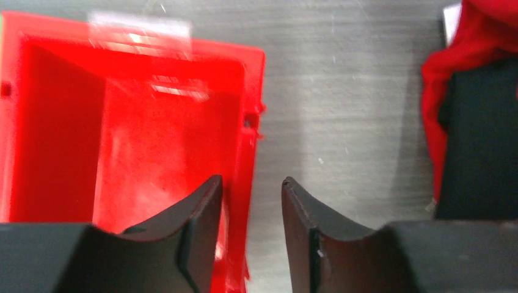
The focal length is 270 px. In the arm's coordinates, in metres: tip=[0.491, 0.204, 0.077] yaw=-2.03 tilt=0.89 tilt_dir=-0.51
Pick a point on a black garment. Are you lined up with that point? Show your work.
Black garment: pixel (479, 108)
Spot straight below the gripper: (250, 181)
Gap right in the picture ~ 0.154 m
Gap up in the picture ~ 0.046 m
Picture right, in the arm's axes = (cos(yaw), sin(yaw)) = (cos(-2.03), sin(-2.03)) = (-0.443, -0.896)
Picture up, in the arm's axes = (-sin(yaw), cos(yaw)) = (0.896, -0.443)
Move = gap right * picture right + gap up * picture up = 0.154 * (-0.443, -0.896) + 0.046 * (0.896, -0.443) = (-0.027, -0.158) m
Goal = tip + move = (0.491, 0.204) + (-0.027, -0.158) = (0.464, 0.046) m
Distance to move = sqrt((-0.027)**2 + (-0.158)**2) = 0.160 m
Lined up (within 0.02 m)? 0.160 >= 0.02, so no
